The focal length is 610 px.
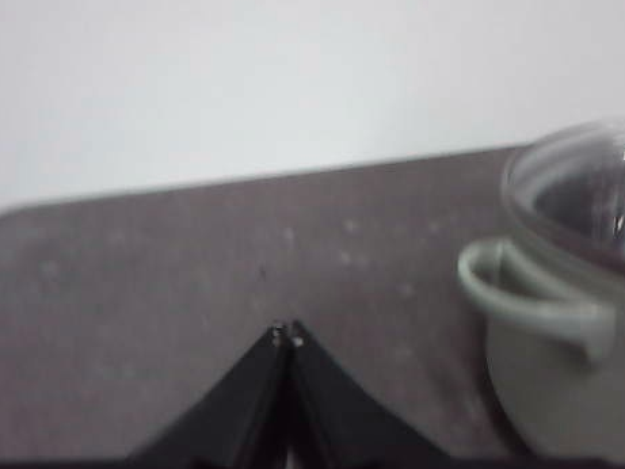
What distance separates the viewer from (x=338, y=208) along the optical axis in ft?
2.230

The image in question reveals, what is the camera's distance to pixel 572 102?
83.4cm

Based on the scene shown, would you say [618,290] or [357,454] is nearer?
[357,454]

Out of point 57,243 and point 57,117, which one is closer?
point 57,243

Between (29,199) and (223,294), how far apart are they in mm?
407

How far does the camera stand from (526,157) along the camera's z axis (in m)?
0.359

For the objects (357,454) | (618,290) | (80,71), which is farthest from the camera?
(80,71)

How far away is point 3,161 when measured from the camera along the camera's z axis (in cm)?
76.3

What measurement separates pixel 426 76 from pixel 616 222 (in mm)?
458

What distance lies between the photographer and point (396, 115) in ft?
2.669

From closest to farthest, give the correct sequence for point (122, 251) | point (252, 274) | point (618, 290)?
point (618, 290) < point (252, 274) < point (122, 251)

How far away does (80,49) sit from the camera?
71.9 cm

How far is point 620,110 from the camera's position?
84.7 centimetres

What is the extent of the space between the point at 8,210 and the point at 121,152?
0.164 metres

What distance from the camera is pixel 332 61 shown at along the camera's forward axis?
2.522 ft

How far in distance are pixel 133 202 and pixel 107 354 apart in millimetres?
338

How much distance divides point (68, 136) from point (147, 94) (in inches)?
4.48

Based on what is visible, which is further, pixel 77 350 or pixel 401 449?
pixel 77 350

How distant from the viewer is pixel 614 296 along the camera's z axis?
23.8 centimetres

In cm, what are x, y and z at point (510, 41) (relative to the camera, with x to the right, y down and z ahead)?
(24.9, -24.4, 78.4)

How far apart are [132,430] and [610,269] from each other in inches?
11.14

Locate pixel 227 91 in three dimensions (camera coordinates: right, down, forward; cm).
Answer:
(-10.8, -18.0, 76.6)

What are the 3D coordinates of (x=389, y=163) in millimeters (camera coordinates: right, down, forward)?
(101, -93, 806)
